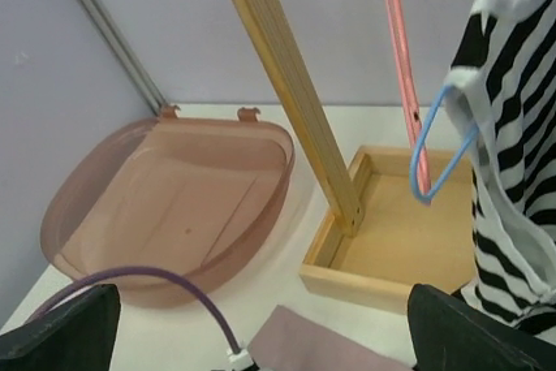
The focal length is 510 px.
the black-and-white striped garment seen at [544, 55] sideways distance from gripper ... right: 18.8 centimetres
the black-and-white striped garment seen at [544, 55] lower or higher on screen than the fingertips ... higher
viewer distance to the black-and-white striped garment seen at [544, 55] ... 33.9 centimetres
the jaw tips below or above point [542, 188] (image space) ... below
